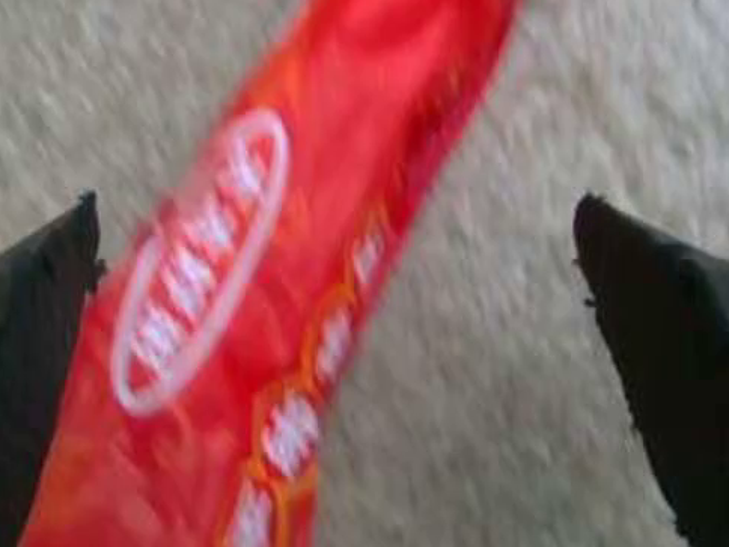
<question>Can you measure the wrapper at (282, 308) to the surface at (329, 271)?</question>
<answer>0.4 in.</answer>
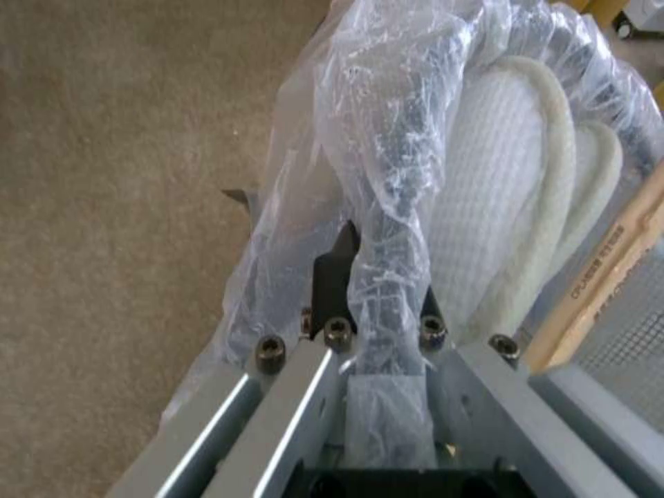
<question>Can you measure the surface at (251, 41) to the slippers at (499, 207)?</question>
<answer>22.9 in.</answer>
